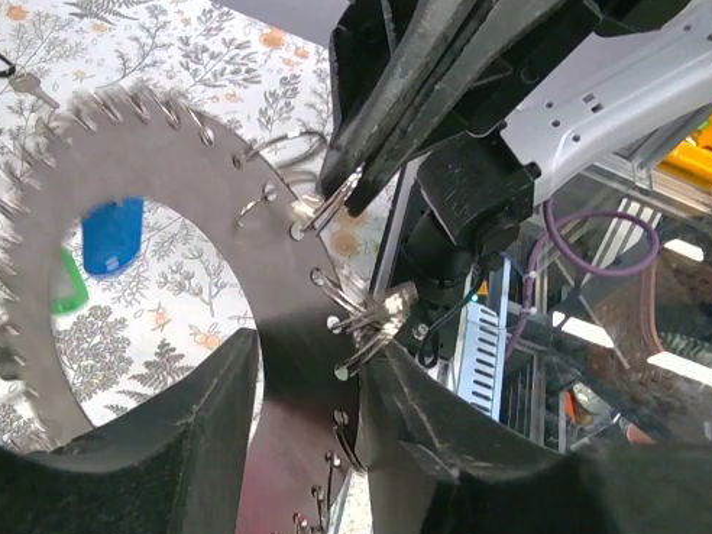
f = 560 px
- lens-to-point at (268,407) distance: 5.7 in.
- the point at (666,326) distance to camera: 24.0 in.
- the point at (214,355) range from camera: 4.7 in.
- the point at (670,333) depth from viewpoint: 23.8 in.
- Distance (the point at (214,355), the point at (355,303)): 1.3 in.
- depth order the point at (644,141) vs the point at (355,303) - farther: The point at (644,141).
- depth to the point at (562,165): 16.7 in.
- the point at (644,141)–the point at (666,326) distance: 10.6 in.
